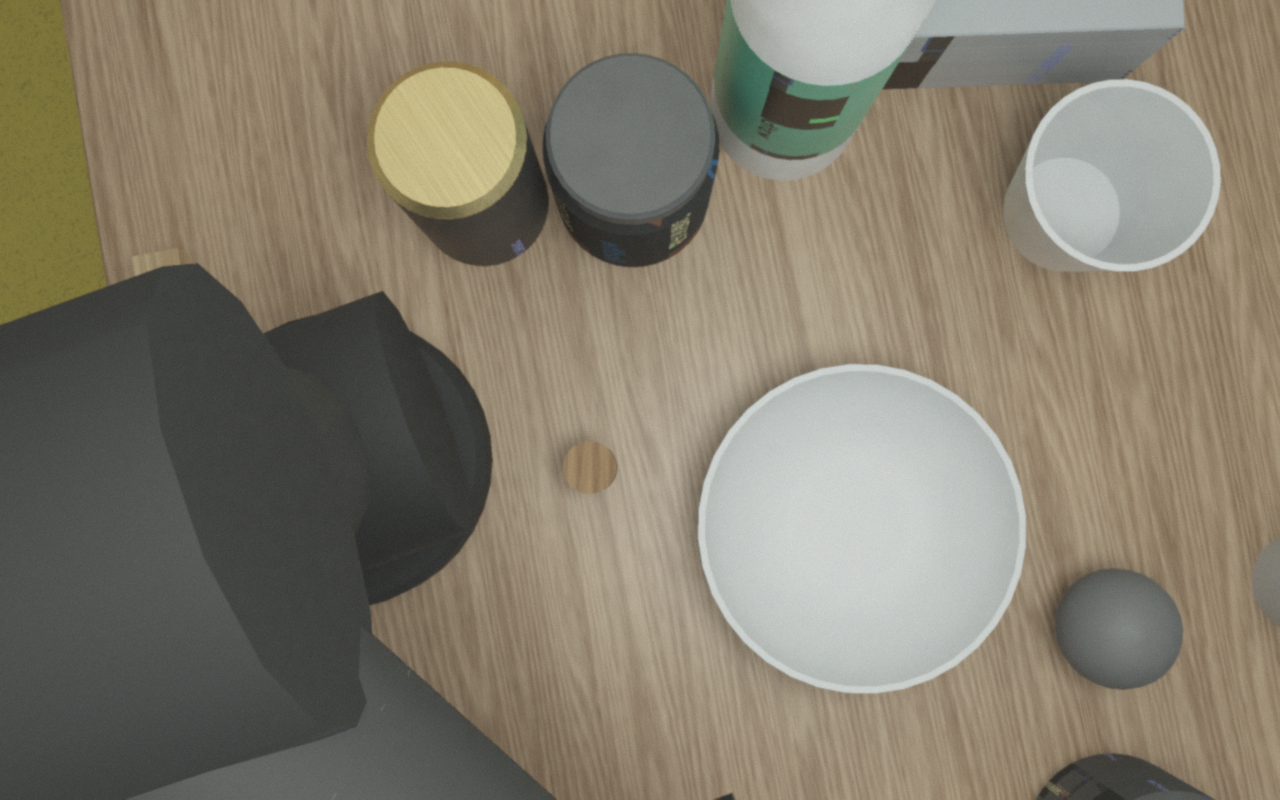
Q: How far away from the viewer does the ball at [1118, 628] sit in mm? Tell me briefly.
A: It's about 540mm away.
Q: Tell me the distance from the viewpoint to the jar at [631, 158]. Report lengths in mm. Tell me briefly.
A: About 500mm.
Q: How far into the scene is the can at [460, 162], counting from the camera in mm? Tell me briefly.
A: About 487mm from the camera.
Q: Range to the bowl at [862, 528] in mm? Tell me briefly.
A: Looks like 594mm.
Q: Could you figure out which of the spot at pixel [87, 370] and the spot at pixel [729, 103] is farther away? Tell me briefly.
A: The farther one is the spot at pixel [729, 103].
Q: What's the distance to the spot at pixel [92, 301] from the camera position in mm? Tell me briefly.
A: Estimated at 239mm.
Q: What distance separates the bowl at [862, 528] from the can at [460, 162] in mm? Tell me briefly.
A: That's roughly 268mm.
